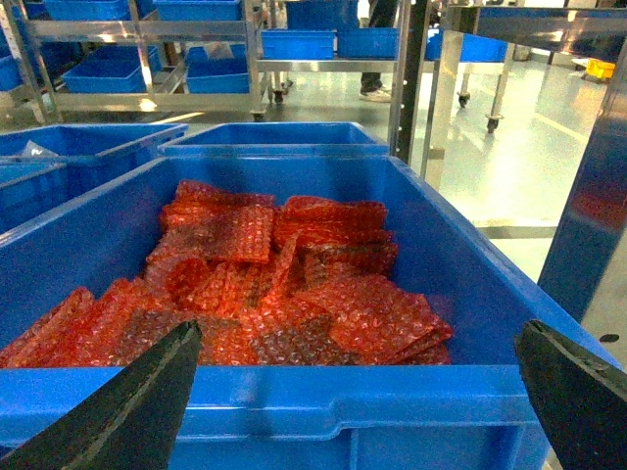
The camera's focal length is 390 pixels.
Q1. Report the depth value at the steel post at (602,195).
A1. 236 mm

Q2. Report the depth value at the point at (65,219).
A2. 336 mm

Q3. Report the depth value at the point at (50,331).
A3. 278 mm

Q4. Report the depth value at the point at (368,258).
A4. 492 mm

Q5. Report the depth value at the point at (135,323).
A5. 289 mm

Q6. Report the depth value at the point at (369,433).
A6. 159 mm

